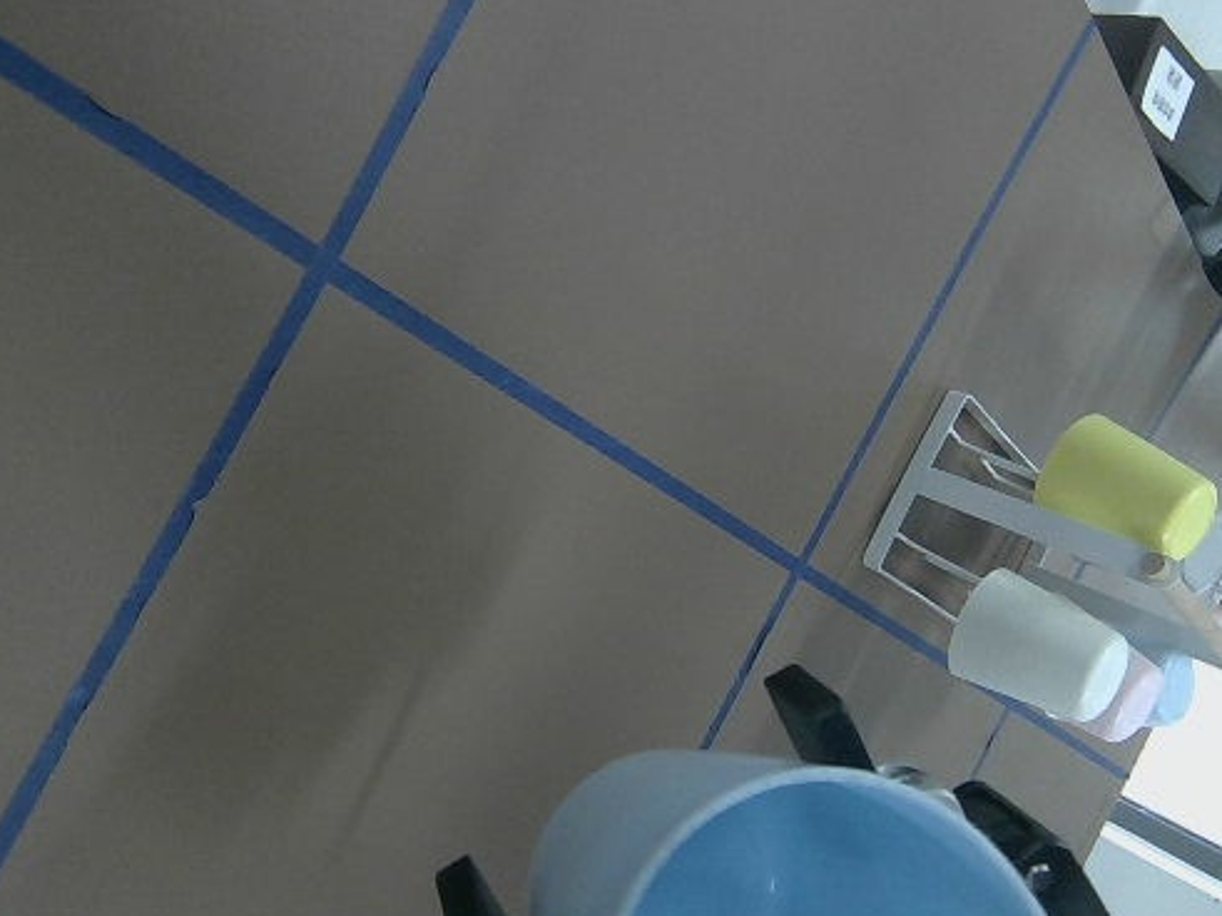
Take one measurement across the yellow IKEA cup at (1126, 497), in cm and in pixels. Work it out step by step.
Real size ~ 5.9 cm
Edges: (1109, 532), (1151, 447)
Size in the image = sqrt((1151 - 1109)**2 + (532 - 447)**2) = 95 px
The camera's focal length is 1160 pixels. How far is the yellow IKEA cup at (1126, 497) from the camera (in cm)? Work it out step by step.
Depth = focal length * real size / size in the image = 1160 * 5.9 / 95 = 72.0 cm
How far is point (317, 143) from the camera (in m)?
0.42
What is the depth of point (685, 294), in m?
0.57
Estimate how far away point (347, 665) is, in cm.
50.9
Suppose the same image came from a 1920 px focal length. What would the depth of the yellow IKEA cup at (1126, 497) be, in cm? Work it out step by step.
Depth = focal length * real size / size in the image = 1920 * 5.9 / 95 = 119.2 cm
